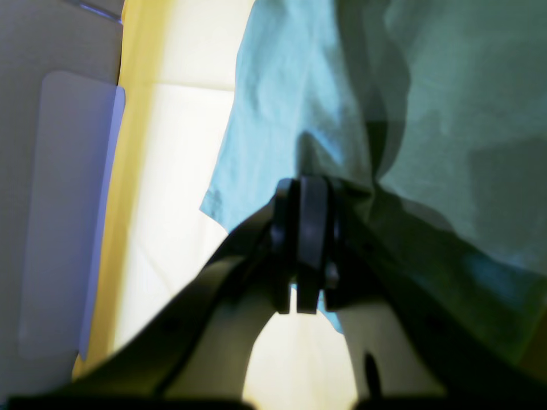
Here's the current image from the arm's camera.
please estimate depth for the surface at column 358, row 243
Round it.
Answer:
Maybe 8 centimeters.
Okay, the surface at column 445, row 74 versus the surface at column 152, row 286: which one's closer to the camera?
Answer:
The surface at column 445, row 74 is the nearer one.
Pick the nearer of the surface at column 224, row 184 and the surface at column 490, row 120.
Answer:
The surface at column 490, row 120.
